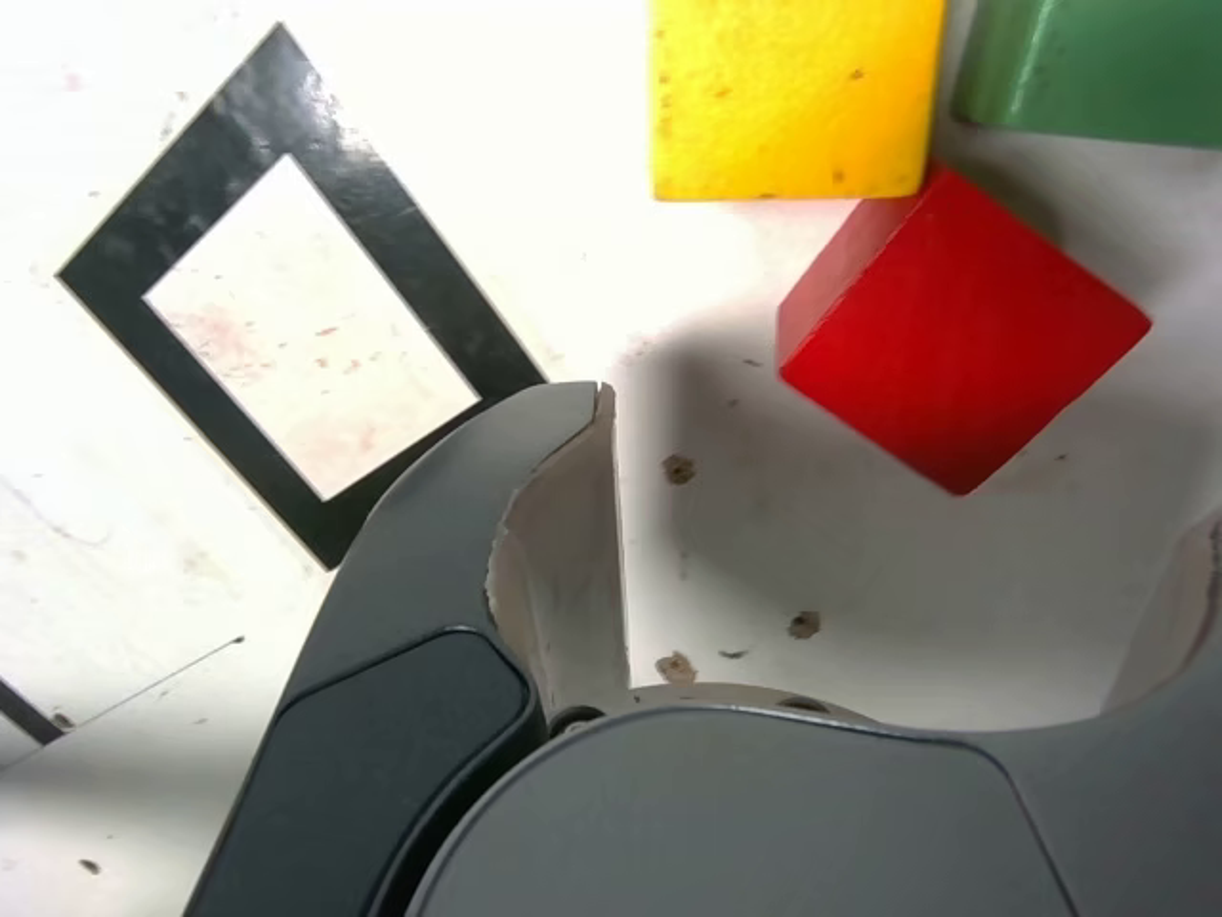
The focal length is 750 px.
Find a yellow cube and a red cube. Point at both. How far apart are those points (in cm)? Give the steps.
Yellow cube: pixel (783, 96), depth ≈ 10.5 cm
Red cube: pixel (940, 325), depth ≈ 11.4 cm
Gap across the image ≈ 4.1 cm
Depth gap = 11.4 - 10.5 = 0.9 cm
Straight-line distance = sqrt(gap across the image^2 + depth gap^2) = sqrt(4.1^2 + 0.9^2) = 4.2 cm
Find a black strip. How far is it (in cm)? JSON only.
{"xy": [273, 109], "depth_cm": 16.2}
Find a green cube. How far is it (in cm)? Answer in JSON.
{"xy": [1083, 67], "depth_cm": 9.7}
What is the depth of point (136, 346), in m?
0.199
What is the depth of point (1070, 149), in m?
0.135
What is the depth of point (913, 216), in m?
0.108
